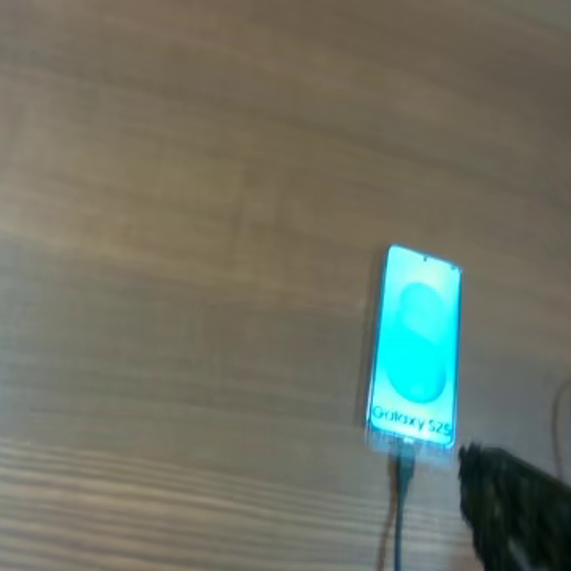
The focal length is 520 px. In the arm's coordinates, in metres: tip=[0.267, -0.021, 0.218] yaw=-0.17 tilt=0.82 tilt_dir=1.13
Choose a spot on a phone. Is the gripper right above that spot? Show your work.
Phone: at (414, 356)
Spot straight below the gripper: (121, 462)
Offset right in the picture: about 0.211 m
Offset up in the picture: about 0.078 m
Picture right, in the arm's axes = (cos(yaw), sin(yaw)) = (cos(-0.17), sin(-0.17)) = (0.986, -0.169)
Picture up, in the arm's axes = (-sin(yaw), cos(yaw)) = (0.169, 0.986)
Move = offset right * picture right + offset up * picture up = 0.211 * (0.986, -0.169) + 0.078 * (0.169, 0.986) = (0.221, 0.041) m
New position = tip + move = (0.267, -0.021) + (0.221, 0.041) = (0.488, 0.020) m
Length of the move = sqrt(0.221^2 + 0.041^2) = 0.225 m
Lined up (within 0.02 m)? 0.225 >= 0.02, so no
